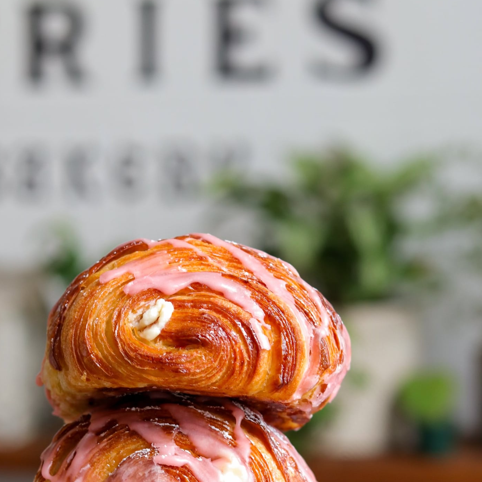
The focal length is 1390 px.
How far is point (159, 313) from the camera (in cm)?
44.0
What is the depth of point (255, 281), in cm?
45.5
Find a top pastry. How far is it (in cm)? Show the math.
Location: (196, 331)
Edge pixels: (49, 324), (346, 339)
Size in the image = sqrt((346 - 49)^2 + (339 - 324)^2) = 297 px
Real size ≈ 9.6 cm
Depth = focal length * real size / size in the image = 1390 * 9.6 / 297 = 44.9 cm
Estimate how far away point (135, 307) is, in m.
0.443
